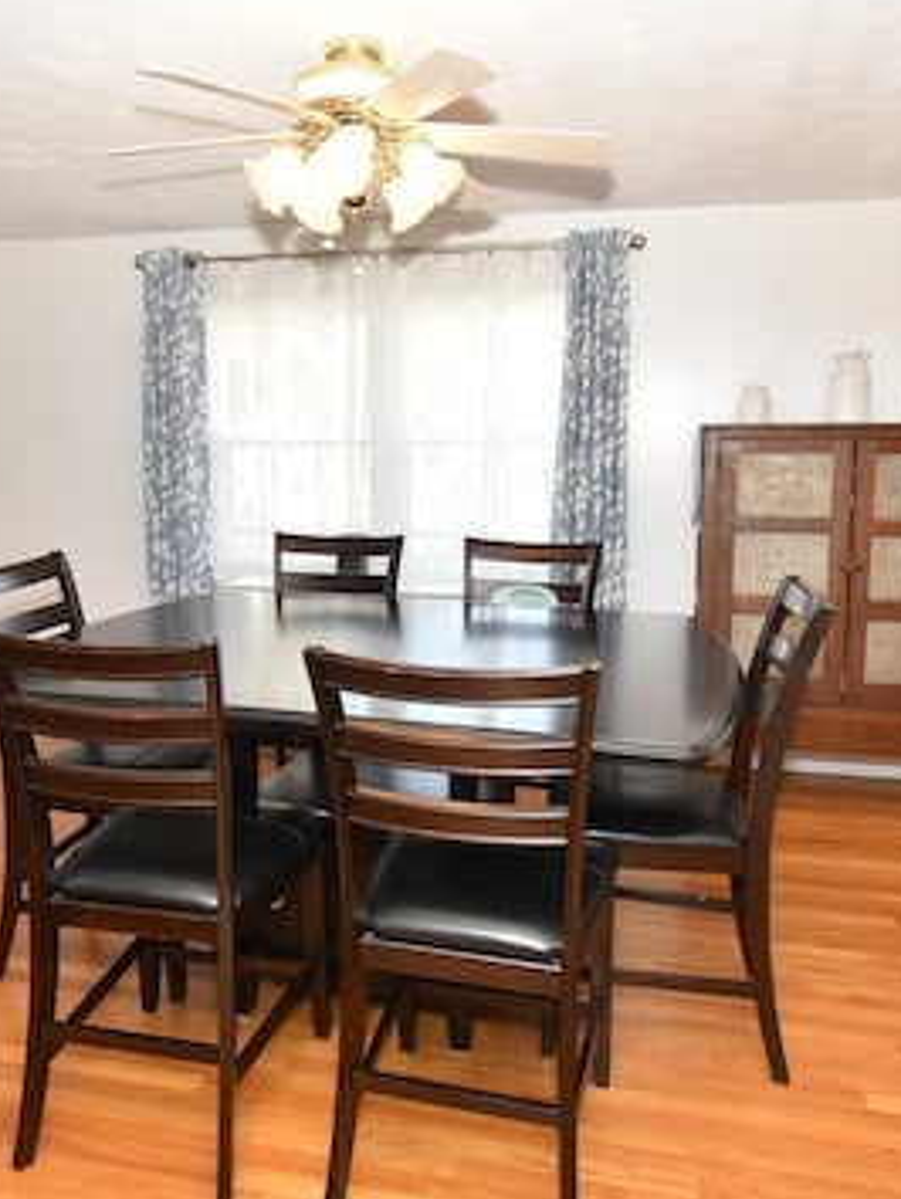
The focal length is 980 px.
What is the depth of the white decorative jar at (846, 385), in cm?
371.1
